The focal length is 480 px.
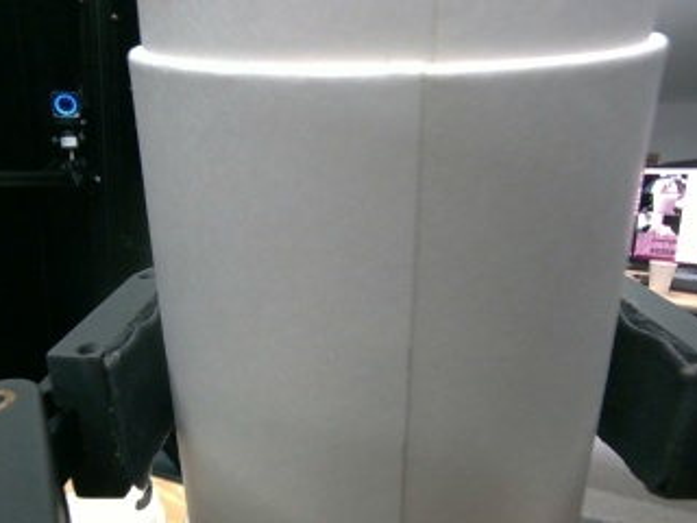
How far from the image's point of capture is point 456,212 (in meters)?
0.046

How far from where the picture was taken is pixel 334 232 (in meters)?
0.046

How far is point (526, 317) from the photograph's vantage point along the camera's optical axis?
0.170 feet

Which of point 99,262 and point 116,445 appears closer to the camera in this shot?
point 116,445

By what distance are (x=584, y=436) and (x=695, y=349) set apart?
19mm

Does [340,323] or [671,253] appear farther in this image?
[671,253]

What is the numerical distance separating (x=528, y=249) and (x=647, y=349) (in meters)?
0.038

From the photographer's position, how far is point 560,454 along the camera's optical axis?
63 mm

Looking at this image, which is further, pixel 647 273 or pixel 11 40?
pixel 647 273

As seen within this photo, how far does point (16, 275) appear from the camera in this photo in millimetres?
1274

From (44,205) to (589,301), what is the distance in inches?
61.91

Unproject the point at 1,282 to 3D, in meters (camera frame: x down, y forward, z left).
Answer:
(0.056, 1.240, 0.939)

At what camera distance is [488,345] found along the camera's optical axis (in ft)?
0.169

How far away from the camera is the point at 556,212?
0.049 m

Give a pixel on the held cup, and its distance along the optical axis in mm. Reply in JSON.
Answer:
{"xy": [397, 284], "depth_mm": 48}

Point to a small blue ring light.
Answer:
(66, 105)

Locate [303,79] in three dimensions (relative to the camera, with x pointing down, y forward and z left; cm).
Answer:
(-1.6, 4.2, 0.4)

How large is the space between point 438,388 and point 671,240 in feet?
6.712

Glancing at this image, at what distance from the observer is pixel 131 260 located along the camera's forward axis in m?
1.518
